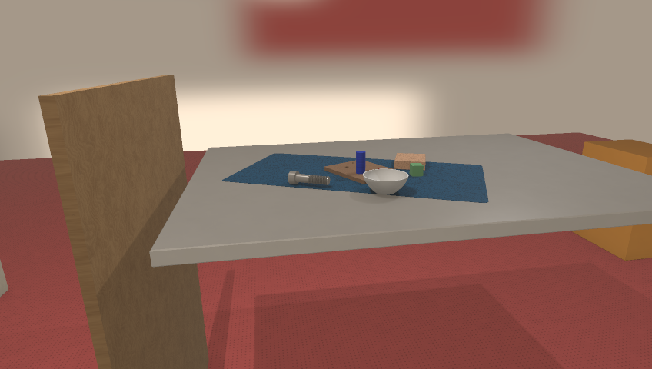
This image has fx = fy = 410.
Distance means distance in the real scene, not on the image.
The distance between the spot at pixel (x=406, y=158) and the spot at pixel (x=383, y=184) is 26.7 centimeters.
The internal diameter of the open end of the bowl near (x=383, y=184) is 9.2 centimeters.
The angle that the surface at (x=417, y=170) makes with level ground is 89 deg.
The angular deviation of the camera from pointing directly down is 73 deg.
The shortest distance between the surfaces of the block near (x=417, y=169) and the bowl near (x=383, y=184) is 9.3 centimeters.
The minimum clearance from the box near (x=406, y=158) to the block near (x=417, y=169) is 2.9 centimeters.
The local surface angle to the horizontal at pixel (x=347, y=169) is 1 deg.
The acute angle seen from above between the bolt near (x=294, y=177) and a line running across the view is 21 deg.
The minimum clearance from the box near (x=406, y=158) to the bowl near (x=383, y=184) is 14.5 centimeters.
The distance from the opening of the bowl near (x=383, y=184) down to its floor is 3.1 centimeters.
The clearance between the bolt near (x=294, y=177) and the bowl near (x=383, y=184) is 8.0 centimeters.
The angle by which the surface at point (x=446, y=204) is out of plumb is 90 deg.
